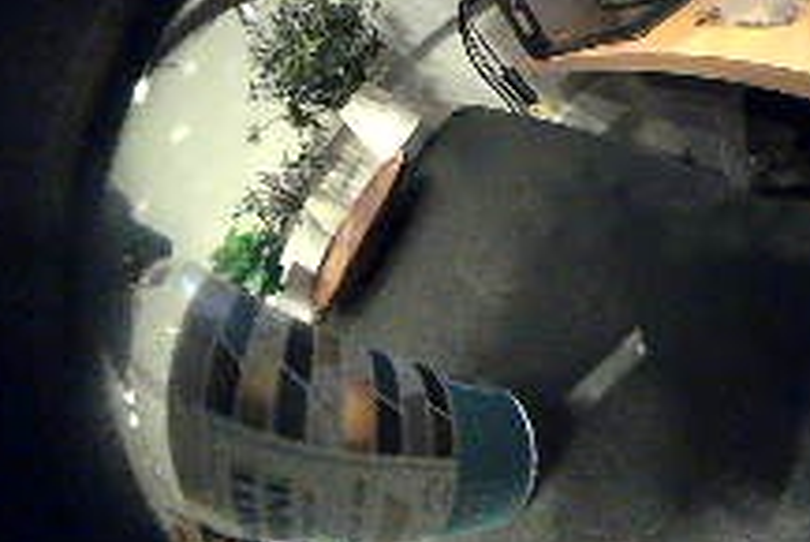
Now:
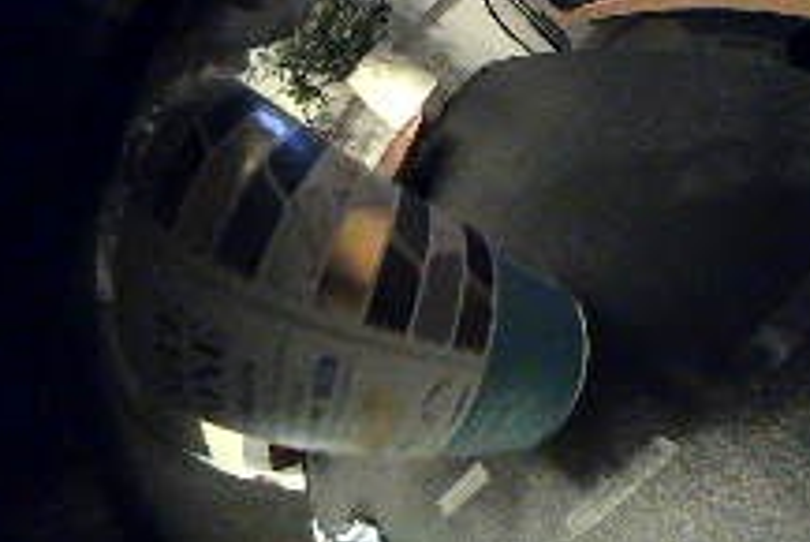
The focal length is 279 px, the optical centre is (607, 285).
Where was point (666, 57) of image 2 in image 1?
[588, 138]
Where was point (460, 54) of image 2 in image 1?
[446, 88]
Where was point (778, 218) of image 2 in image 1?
[618, 296]
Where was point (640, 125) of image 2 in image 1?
[552, 206]
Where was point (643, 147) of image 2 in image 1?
[550, 228]
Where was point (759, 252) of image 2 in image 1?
[600, 320]
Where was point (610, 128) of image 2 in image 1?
[533, 206]
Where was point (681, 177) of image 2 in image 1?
[566, 257]
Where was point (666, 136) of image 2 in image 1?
[566, 220]
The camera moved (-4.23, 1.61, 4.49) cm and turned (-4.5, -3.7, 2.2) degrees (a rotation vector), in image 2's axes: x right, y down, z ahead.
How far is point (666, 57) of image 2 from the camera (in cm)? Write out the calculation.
Match in image 1: (588, 138)
Lens distortion: too large to triangulate
Depth by eye ≈ 13.9 cm
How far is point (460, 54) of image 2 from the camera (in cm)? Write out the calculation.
Match in image 1: (446, 88)
Lens distortion: too large to triangulate
Depth by eye ≈ 40.9 cm
